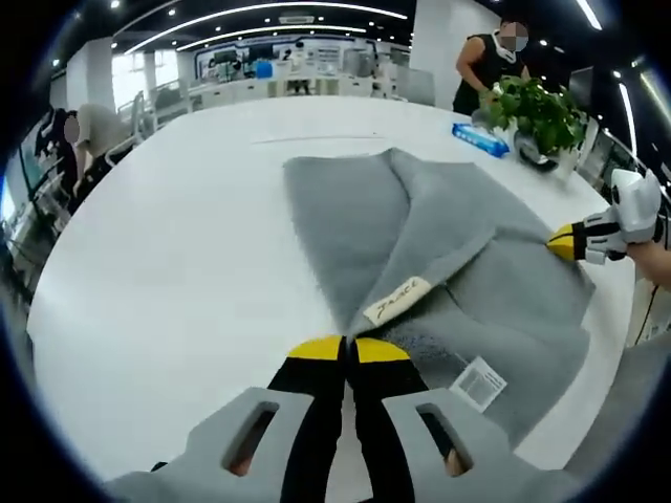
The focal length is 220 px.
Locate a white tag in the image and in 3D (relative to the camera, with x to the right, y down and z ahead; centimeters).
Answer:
[483, 383], at (8.5, 8.4, 9.6)

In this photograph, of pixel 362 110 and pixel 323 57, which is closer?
pixel 362 110

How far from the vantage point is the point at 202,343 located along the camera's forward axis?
11.5 cm

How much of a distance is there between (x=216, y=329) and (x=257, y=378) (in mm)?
45

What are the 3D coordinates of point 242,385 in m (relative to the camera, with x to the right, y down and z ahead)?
(-0.059, 0.082, 0.101)

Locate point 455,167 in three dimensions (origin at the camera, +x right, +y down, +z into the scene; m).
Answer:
(0.184, -0.128, 0.320)

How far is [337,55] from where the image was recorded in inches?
158.77

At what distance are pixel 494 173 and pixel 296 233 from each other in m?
0.406

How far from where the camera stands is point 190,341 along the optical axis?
0.113 m

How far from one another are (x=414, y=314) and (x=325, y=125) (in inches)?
17.43

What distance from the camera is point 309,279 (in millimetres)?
161

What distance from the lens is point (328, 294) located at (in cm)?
14.8

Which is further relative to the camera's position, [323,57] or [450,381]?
[323,57]

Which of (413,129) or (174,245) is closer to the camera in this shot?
(174,245)

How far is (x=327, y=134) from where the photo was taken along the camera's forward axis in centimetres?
38.7

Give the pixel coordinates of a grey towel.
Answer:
(441,242)

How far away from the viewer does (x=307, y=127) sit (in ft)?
1.379

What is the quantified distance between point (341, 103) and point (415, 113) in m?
0.266

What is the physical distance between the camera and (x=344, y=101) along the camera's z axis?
698mm

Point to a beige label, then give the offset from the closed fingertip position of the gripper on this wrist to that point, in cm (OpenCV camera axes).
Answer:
(395,302), offset (3.2, -1.7, 0.0)

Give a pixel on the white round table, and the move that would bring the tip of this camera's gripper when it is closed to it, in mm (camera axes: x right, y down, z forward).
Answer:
[157,272], offset (-164, -25, 22)

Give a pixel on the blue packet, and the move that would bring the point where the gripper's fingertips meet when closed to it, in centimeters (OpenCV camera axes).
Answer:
(479, 137), offset (36.7, -33.7, 34.3)

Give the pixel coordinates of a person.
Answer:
(492, 63)
